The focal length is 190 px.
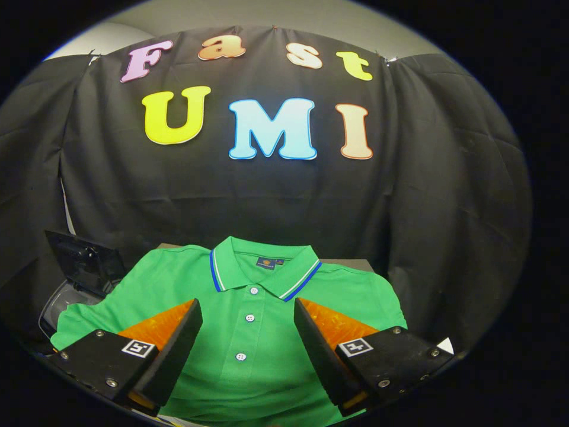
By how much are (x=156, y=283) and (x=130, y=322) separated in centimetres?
7.8

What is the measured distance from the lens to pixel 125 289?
164mm

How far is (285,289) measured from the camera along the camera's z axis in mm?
217

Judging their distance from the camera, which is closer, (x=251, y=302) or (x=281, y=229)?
(x=251, y=302)

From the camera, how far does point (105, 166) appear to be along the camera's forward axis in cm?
58.5

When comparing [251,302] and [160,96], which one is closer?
[251,302]

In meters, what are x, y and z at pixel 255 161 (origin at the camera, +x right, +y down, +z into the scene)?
(-0.113, -0.246, 0.769)

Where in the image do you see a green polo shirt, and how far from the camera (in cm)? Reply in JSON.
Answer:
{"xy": [247, 332], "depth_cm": 15.3}

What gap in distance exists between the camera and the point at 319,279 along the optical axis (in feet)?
0.806

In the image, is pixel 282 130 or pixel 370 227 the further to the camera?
pixel 370 227

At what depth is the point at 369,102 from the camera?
0.715m

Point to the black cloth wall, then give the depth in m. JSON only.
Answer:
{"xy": [247, 201], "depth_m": 0.814}

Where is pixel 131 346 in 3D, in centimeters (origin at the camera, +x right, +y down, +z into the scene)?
(-6.8, 7.3, 4.7)

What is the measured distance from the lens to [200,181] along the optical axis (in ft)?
2.491

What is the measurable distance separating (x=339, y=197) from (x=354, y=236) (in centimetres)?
24.2

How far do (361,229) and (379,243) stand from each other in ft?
0.436

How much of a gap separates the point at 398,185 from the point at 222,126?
82.1 centimetres

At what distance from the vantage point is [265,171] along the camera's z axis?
784 mm

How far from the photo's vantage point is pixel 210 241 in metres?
0.837

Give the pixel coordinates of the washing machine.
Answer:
[66, 296]
